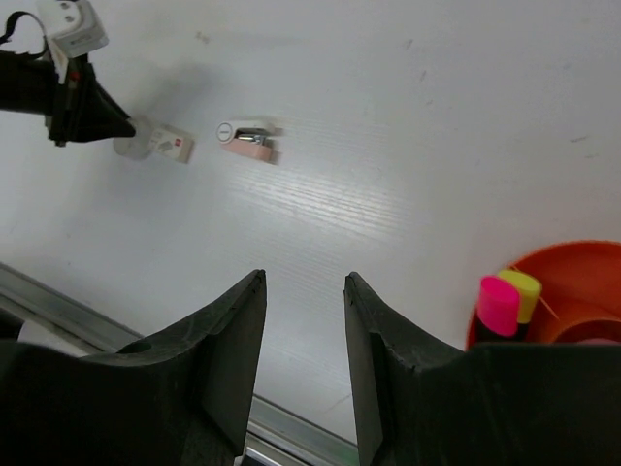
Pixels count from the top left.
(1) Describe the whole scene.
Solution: A pale tabletop is seen from above, with two dark gripper fingers in the foreground. A small pink and white stapler lies near another dark robotic gripper at the upper left, which is next to a small whitish object. At the lower right, a red container holds things with pink and yellow ends, and a metal rail runs along the table's edge.
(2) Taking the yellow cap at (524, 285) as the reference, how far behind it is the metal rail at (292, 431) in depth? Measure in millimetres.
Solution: 172
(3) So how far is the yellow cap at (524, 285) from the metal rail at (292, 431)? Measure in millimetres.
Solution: 294
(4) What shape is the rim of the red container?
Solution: Round and curved
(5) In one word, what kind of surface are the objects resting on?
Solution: Table
